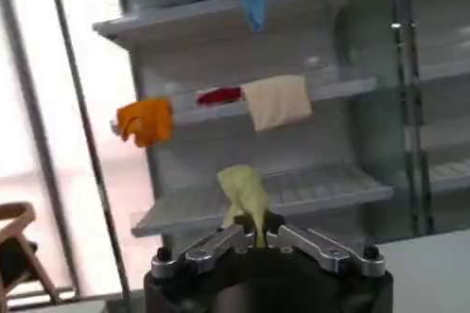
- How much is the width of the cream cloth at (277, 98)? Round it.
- 19 cm
